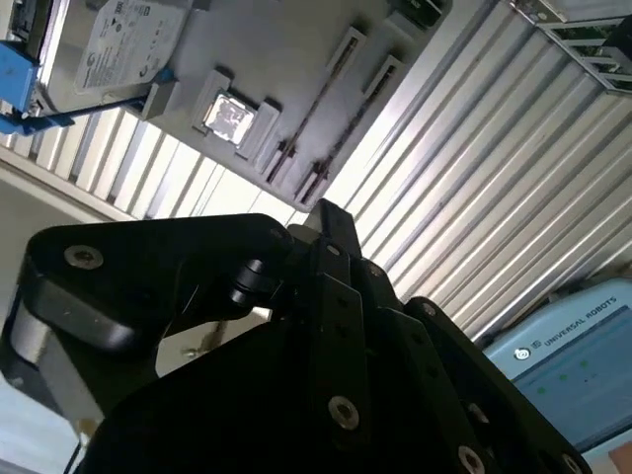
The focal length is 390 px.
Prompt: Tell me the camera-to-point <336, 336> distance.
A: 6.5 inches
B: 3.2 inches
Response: B

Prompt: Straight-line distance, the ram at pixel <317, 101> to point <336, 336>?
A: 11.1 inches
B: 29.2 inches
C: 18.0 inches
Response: A

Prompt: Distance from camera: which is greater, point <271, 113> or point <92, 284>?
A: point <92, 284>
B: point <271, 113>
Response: B

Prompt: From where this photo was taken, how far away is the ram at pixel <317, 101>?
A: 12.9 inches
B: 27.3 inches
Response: A

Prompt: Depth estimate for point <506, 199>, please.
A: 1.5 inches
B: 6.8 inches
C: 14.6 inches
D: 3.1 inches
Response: C

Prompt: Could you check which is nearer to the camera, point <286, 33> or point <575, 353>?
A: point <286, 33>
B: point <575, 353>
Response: A

